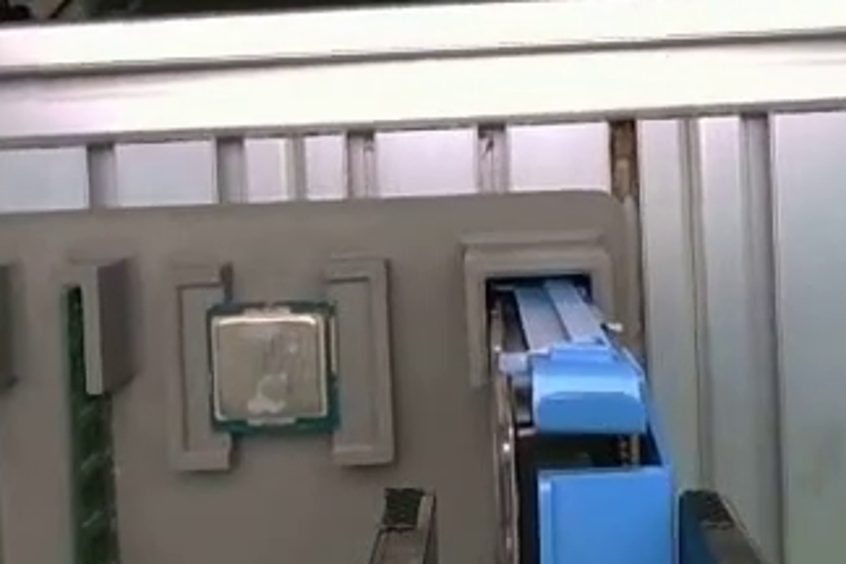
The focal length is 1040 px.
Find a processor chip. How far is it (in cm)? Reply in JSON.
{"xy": [267, 366], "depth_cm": 29.3}
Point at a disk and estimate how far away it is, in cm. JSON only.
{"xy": [583, 398], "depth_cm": 15.1}
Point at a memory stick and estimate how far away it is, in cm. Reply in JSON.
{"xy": [95, 471], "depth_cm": 29.1}
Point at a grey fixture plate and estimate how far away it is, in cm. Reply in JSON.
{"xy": [184, 241], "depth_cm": 30.4}
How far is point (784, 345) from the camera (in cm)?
31.2
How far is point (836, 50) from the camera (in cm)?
31.2
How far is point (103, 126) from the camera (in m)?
0.31
